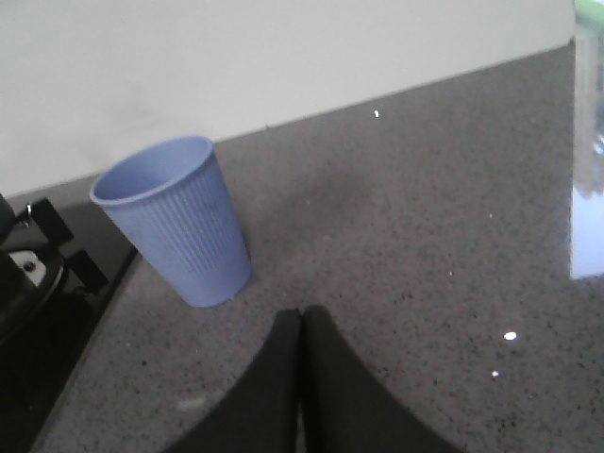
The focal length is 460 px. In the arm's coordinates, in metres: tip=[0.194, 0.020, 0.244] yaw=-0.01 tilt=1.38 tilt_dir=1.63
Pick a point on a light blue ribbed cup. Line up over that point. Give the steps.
Light blue ribbed cup: pixel (164, 195)
Going straight down, the gripper lands: below the picture
Gap right in the picture ≈ -0.089 m
Gap up in the picture ≈ 0.150 m
Picture right, in the arm's axes = (cos(yaw), sin(yaw)) = (cos(-0.01), sin(-0.01)) = (1.000, -0.010)
Picture up, in the arm's axes = (-sin(yaw), cos(yaw)) = (0.010, 1.000)
Move = gap right * picture right + gap up * picture up = -0.089 * (1.000, -0.010) + 0.150 * (0.010, 1.000) = (-0.087, 0.151) m
New position = tip + move = (0.194, 0.020) + (-0.087, 0.151) = (0.107, 0.171) m
Length of the move = sqrt((-0.087)^2 + 0.151^2) = 0.174 m
Lined up to begin with (within 0.02 m)? 0.174 >= 0.02, so no
